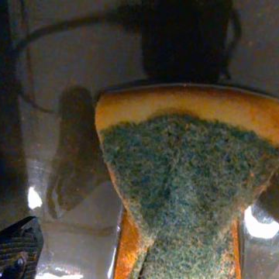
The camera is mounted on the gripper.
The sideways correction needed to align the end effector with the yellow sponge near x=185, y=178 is 0.007 meters to the right.
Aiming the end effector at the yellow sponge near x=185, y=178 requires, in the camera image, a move up.
